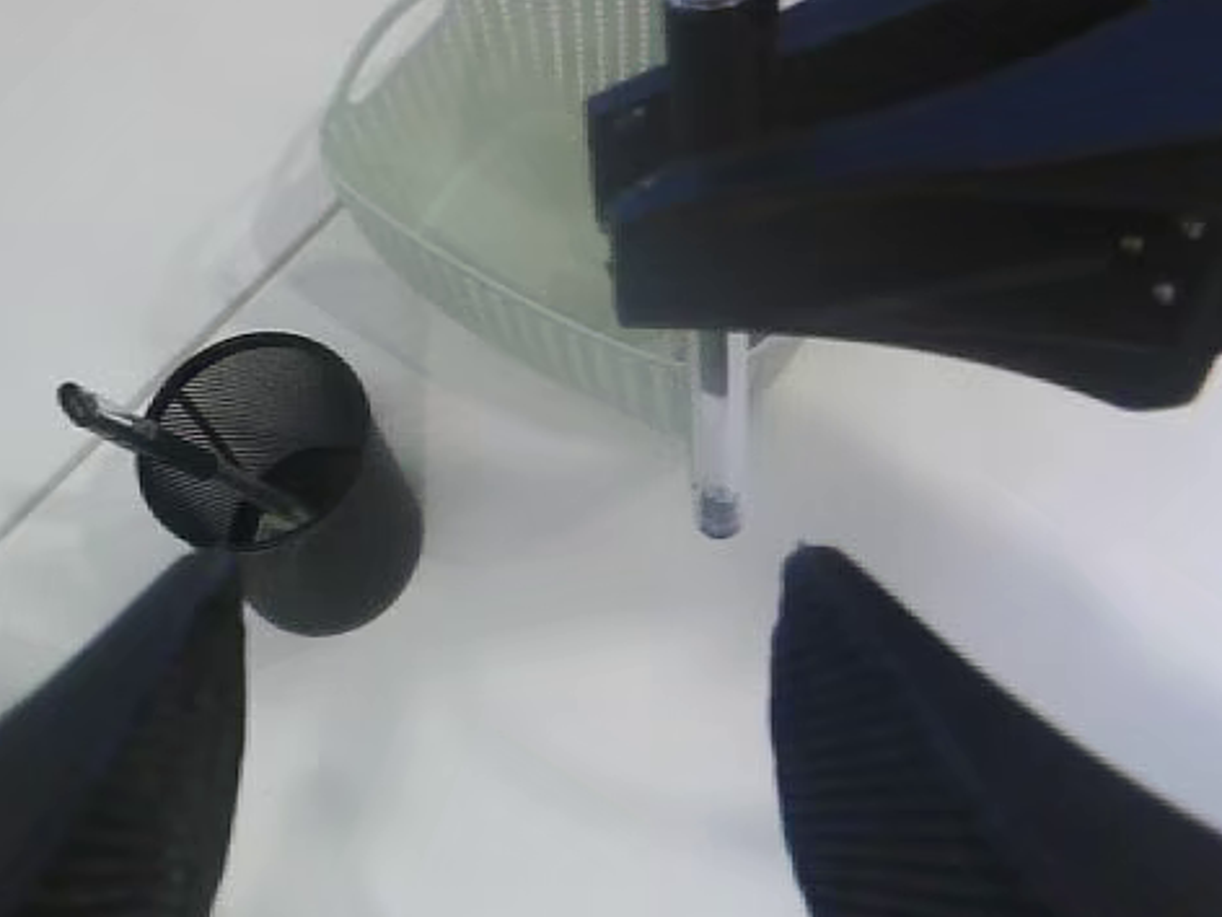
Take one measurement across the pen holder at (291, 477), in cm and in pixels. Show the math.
True span ≈ 12.3 cm
Opposite edges: (176, 374), (407, 582)
Span in pixels = sqrt((407 - 176)^2 + (582 - 374)^2) = 311 px
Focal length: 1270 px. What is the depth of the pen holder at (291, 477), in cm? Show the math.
Depth = focal length * true span / span in pixels = 1270 * 12.3 / 311 = 50.2 cm
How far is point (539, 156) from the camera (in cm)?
61.6
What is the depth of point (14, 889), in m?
0.07
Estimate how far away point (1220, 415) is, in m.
0.50
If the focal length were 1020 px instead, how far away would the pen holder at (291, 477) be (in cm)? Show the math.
Depth = focal length * true span / span in pixels = 1020 * 12.3 / 311 = 40.3 cm
